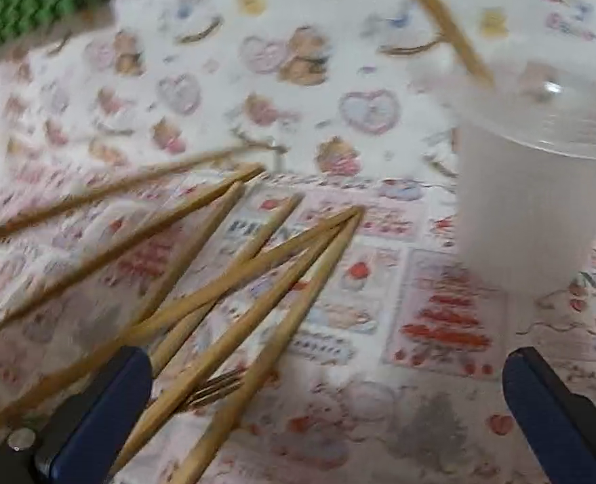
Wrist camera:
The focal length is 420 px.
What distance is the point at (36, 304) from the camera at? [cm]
I'd estimate 22.8 centimeters.

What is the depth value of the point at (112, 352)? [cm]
It's about 19.6 centimeters away.

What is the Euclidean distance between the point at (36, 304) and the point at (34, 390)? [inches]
Approximately 2.6 inches.

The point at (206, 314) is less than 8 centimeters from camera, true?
no

